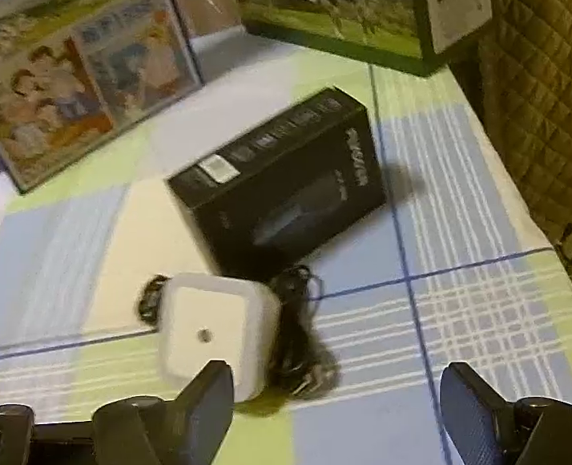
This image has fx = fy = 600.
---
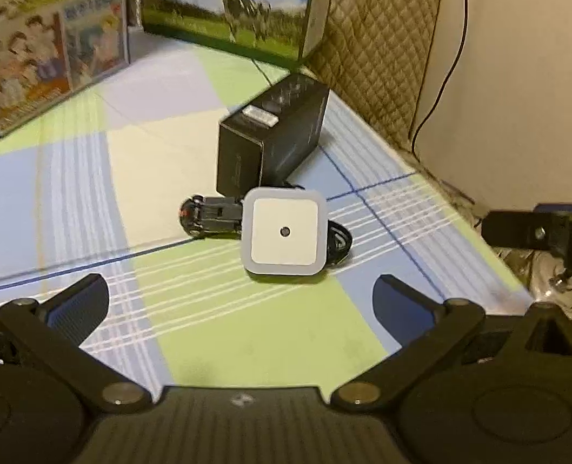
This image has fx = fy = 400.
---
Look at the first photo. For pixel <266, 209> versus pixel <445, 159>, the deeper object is pixel <445, 159>.
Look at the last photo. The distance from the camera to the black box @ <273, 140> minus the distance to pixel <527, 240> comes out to 13.7 cm.
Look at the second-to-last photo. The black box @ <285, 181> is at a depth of 35.7 cm.
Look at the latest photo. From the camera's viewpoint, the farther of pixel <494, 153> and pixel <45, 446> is pixel <494, 153>.
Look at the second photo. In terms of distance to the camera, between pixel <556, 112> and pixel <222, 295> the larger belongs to pixel <556, 112>.
